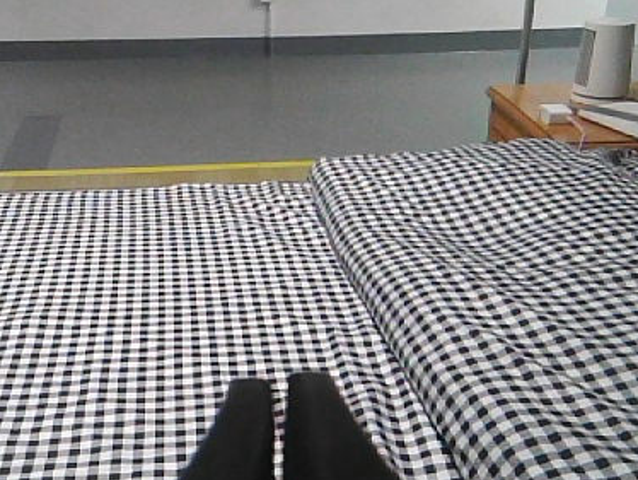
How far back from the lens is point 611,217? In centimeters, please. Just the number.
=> 116.4
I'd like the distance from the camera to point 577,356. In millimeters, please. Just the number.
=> 847
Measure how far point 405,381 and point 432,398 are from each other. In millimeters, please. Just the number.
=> 73
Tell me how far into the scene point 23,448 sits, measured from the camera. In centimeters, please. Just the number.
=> 78.2
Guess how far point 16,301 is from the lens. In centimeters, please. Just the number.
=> 104.6
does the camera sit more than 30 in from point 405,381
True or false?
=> true
